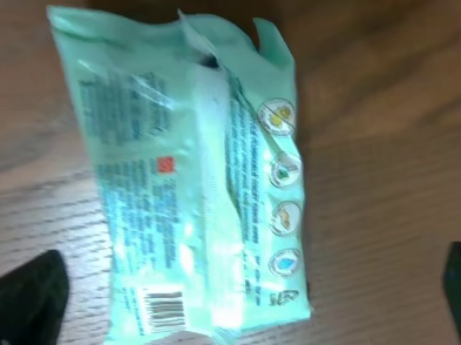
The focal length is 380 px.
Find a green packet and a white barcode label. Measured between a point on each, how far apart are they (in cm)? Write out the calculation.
Green packet: at (183, 95), depth ≈ 11.3 cm
White barcode label: at (162, 299), depth ≈ 12.7 cm
Difference in the image plane ≈ 6.7 cm
Depth difference = 12.7 - 11.3 = 1.4 cm
Total distance = sqrt(difference in the image plane^2 + depth difference^2) = sqrt(6.7^2 + 1.4^2) = 6.8 cm
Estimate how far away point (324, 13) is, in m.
0.137
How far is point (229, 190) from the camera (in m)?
0.121
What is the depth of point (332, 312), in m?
0.175
